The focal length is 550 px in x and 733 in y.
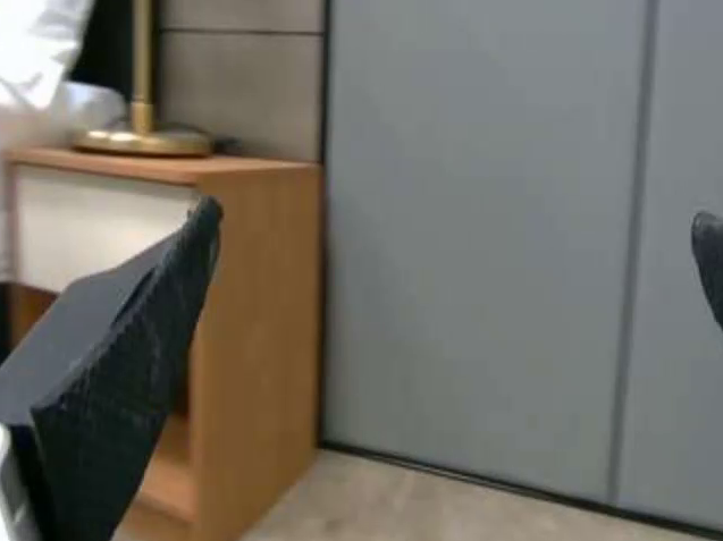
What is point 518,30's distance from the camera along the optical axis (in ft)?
2.846

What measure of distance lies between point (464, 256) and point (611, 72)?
32.5 cm

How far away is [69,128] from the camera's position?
0.952m

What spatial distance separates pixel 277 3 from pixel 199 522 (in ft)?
2.159

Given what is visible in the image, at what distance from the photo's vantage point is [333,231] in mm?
1035

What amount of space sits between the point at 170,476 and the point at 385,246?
1.440 feet

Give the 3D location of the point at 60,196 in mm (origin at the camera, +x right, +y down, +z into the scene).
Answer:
(-424, -80, 829)

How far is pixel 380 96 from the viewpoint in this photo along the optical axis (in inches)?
38.16

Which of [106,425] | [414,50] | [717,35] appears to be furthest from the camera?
[414,50]

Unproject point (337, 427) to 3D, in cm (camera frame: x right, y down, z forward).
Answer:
(-4.3, 22.5, 108.7)

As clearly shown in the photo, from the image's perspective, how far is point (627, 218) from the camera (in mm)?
835

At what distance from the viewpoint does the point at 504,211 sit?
2.987 feet

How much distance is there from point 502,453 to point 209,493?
48.4 centimetres

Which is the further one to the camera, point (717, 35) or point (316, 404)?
point (316, 404)

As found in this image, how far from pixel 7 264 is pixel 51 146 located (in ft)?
0.498

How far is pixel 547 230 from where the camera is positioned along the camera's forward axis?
88.6 centimetres

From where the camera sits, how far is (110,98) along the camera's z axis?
1.063 meters

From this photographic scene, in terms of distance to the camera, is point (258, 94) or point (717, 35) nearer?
point (717, 35)

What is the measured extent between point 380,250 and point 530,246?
0.266 meters

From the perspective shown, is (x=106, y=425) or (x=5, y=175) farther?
(x=5, y=175)

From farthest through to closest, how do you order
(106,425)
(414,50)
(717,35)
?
1. (414,50)
2. (717,35)
3. (106,425)

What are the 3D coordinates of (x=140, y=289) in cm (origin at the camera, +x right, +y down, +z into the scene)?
(-3.8, 0.2, 10.0)

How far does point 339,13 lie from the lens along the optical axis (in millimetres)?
979
